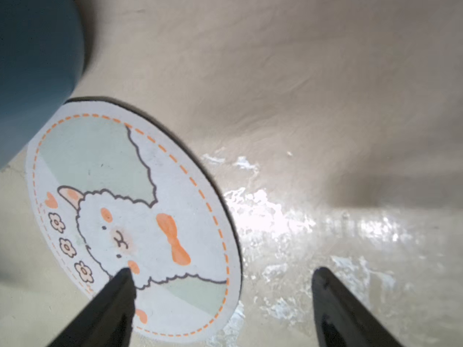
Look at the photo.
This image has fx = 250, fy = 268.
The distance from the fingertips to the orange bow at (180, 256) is 3.0 inches.
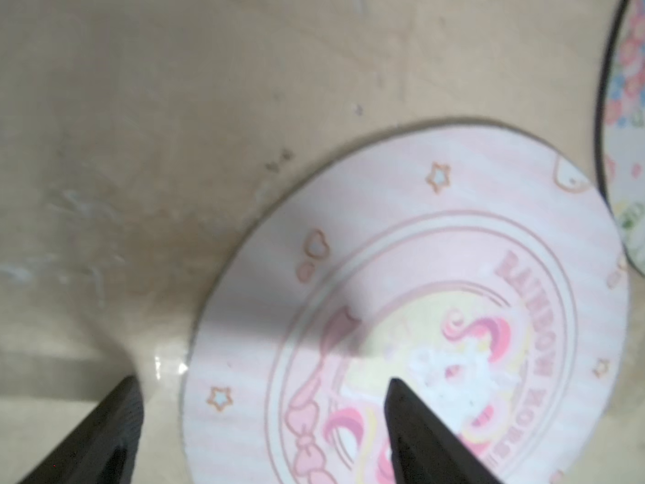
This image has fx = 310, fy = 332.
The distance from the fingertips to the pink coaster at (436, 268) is 2.5 inches.
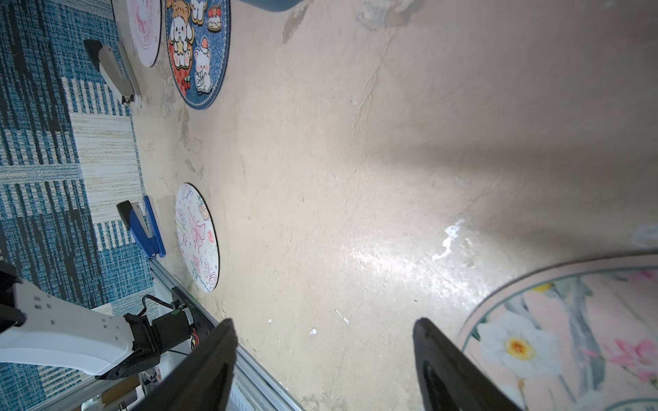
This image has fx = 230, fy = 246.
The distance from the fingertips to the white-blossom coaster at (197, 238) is 15.1 inches.
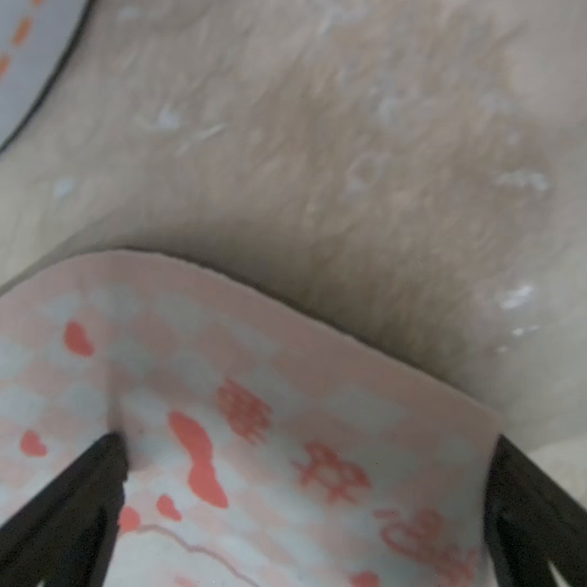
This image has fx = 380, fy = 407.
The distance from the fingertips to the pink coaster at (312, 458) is 0.6 inches.
